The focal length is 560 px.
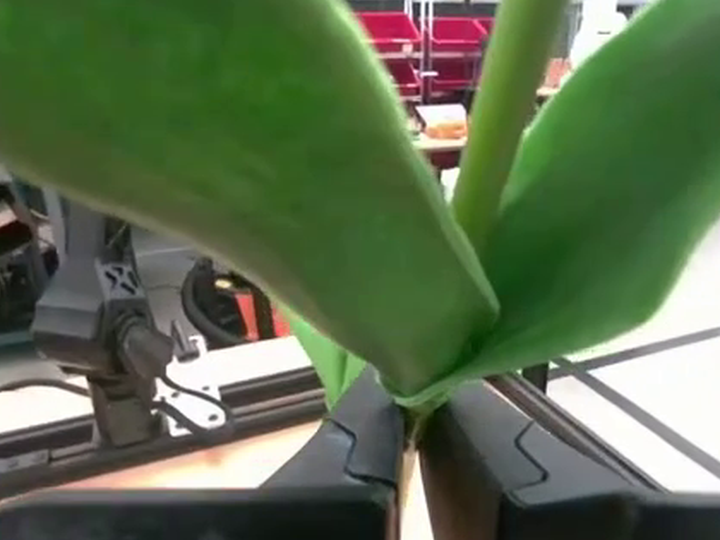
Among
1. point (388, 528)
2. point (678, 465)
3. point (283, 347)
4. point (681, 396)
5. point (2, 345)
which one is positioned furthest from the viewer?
point (2, 345)

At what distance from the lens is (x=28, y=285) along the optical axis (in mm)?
2446

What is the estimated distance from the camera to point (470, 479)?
0.069 meters

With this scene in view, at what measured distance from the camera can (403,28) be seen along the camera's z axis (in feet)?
13.103

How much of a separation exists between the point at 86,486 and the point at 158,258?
269.4cm

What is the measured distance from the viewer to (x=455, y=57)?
4154mm

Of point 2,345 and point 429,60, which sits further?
point 429,60

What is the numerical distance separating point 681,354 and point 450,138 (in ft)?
5.190

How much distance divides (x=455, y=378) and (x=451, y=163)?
333.8 cm

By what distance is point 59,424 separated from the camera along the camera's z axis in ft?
1.662

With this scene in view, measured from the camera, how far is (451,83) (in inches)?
164.03

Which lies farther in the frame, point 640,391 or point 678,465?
point 640,391

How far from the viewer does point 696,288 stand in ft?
9.431

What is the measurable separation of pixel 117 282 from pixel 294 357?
24.1 centimetres

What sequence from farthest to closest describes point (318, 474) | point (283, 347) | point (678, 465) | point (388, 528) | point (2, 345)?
point (2, 345)
point (678, 465)
point (283, 347)
point (318, 474)
point (388, 528)

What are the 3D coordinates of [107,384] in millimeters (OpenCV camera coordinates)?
(-211, 96, 458)

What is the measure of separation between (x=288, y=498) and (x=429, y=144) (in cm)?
309.6

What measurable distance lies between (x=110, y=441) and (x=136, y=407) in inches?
1.54

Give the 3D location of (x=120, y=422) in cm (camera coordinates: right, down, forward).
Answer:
(-20.5, 13.1, 47.2)

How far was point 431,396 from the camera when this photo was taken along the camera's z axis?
0.267 feet

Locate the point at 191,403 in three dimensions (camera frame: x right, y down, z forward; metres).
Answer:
(-0.159, 0.126, 0.520)

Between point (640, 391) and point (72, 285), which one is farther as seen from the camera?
point (640, 391)

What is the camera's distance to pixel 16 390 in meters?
0.591
